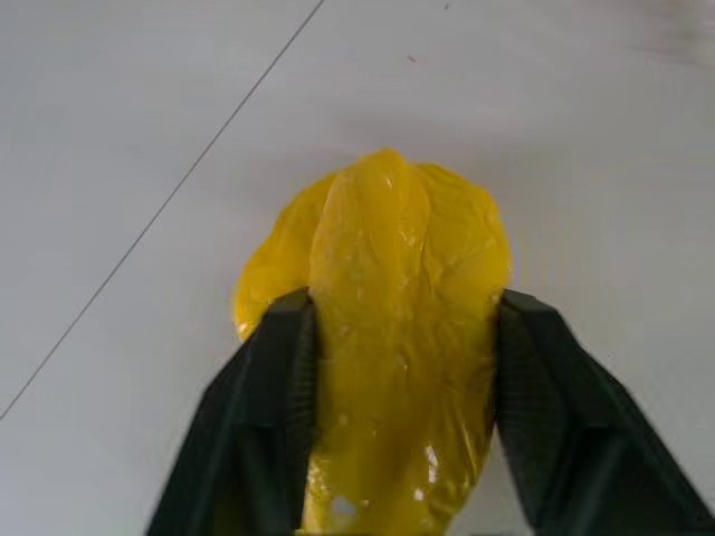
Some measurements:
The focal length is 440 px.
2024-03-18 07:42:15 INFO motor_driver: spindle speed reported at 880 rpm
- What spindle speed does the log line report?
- 880 rpm
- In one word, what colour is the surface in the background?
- White
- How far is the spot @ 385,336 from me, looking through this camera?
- 0.077 m
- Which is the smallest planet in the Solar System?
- Mercury
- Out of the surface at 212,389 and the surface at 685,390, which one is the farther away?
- The surface at 685,390
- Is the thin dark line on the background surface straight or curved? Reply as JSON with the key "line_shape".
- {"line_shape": "straight"}
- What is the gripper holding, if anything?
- It is holding a shiny yellow item that looks wrapped in wrinkled plastic.
